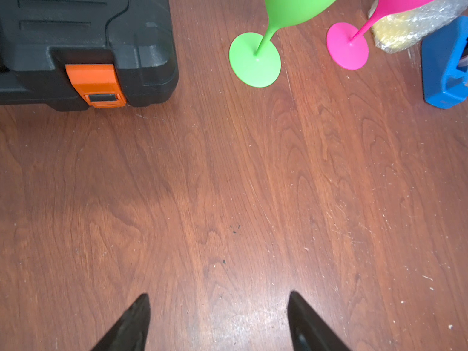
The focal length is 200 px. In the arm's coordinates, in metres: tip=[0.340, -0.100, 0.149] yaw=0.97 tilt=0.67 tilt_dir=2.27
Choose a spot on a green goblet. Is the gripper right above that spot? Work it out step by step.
Green goblet: pixel (254, 54)
Going straight down, the gripper lands at: (197, 252)
Error right in the image ~ 0.072 m
Error up in the image ~ 0.240 m
Image right, in the arm's axes = (cos(yaw), sin(yaw)) = (cos(0.97), sin(0.97)) = (0.565, 0.825)
Image up, in the arm's axes = (-sin(yaw), cos(yaw)) = (-0.825, 0.565)
Move = error right * image right + error up * image up = 0.072 * (0.565, 0.825) + 0.240 * (-0.825, 0.565) = (-0.157, 0.195) m
Target = tip + move = (0.340, -0.100) + (-0.157, 0.195) = (0.183, 0.095) m
Length of the move = sqrt((-0.157)**2 + 0.195**2) = 0.250 m
Lined up (within 0.02 m)? 0.250 >= 0.02, so no
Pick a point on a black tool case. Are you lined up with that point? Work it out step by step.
Black tool case: pixel (9, 44)
Going straight down, the gripper lands at: (197, 252)
Error right in the image ~ -0.143 m
Error up in the image ~ 0.150 m
Image right, in the arm's axes = (cos(yaw), sin(yaw)) = (cos(0.97), sin(0.97)) = (0.565, 0.825)
Image up, in the arm's axes = (-sin(yaw), cos(yaw)) = (-0.825, 0.565)
Move = error right * image right + error up * image up = -0.143 * (0.565, 0.825) + 0.150 * (-0.825, 0.565) = (-0.205, -0.033) m
Target = tip + move = (0.340, -0.100) + (-0.205, -0.033) = (0.135, -0.133) m
Length of the move = sqrt((-0.205)**2 + (-0.033)**2) = 0.208 m
Lined up (within 0.02 m)? 0.208 >= 0.02, so no
